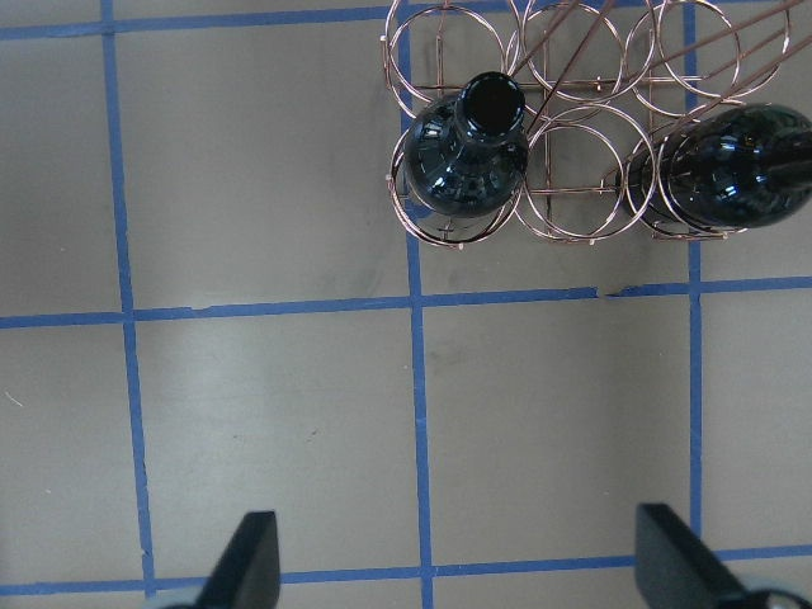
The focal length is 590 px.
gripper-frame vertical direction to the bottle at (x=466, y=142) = up
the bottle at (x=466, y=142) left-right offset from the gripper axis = 1.3 centimetres to the right
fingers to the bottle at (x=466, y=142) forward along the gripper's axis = 10.7 centimetres
